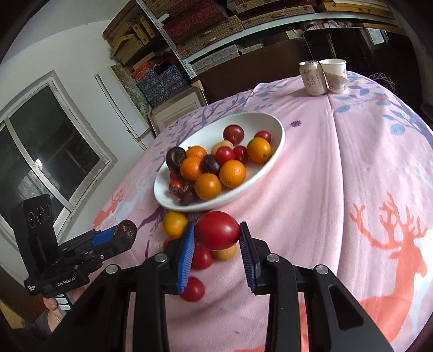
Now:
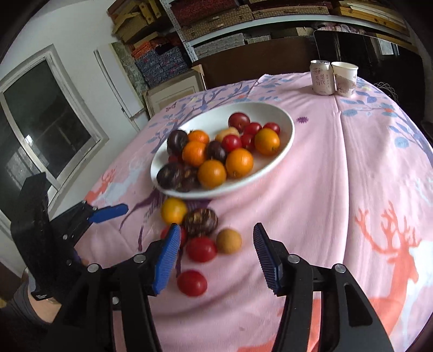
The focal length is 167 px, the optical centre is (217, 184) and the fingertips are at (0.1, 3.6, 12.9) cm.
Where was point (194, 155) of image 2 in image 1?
[190, 170]
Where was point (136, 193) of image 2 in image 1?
[143, 210]
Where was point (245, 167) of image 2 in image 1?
[237, 176]
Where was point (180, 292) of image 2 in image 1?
[180, 298]
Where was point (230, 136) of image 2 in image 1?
[222, 148]
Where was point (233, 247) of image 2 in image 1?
[229, 254]
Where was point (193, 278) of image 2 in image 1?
[191, 284]
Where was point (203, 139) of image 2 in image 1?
[201, 154]
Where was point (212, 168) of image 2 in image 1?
[207, 180]
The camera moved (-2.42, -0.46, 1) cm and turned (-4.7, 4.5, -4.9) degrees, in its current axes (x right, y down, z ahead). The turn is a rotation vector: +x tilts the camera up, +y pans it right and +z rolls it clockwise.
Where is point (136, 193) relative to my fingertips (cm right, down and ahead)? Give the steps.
Same point in image 1: (143, 210)
Lens distortion: small
Corrected for the turn = (143, 210) rotated by (4.7, -4.5, 4.9) degrees = (126, 190)
Parallax in x = 126 - 136 = -10 px
Pixels from centre = 126 - 217 = -91 px
Depth = (focal length * move right - pixels from centre * move ahead) / parallax = (167 * (-2.42) - (-91) * 1) / (-10) = (-404.14 - (-91)) / (-10) = -313.14 / (-10) = 31.3 cm
Right of the camera ≈ -16.6 cm
Down from the camera ≈ 1.9 cm
From the fingertips = (right, down, depth) - fingertips = (-16.6, 1.9, 31.3) - (0.1, 3.6, 12.9) = (-16.7, -1.7, 18.4) cm
Would closing now pinch that exact spot? no
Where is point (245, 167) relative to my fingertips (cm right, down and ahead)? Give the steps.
Same point in image 1: (237, 176)
Lens distortion: small
Corrected for the turn = (237, 176) rotated by (4.7, -4.5, 4.9) degrees = (225, 163)
Parallax in x = 225 - 245 = -20 px
Pixels from centre = 225 - 217 = 8 px
Depth = (focal length * move right - pixels from centre * move ahead) / parallax = (167 * (-2.42) - 8 * 1) / (-20) = (-404.14 - 8) / (-20) = -412.14 / (-20) = 20.6 cm
Right of the camera = (x - centre x) * depth / focal length = (245 - 217) * 20.6 / 167 = 3.5 cm
Down from the camera = (y - centre y) * depth / focal length = (167 - 184) * 20.6 / 167 = -2.1 cm
From the fingertips = (right, down, depth) - fingertips = (3.5, -2.1, 20.6) - (0.1, 3.6, 12.9) = (3.4, -5.7, 7.7) cm
Would closing now pinch that exact spot? no
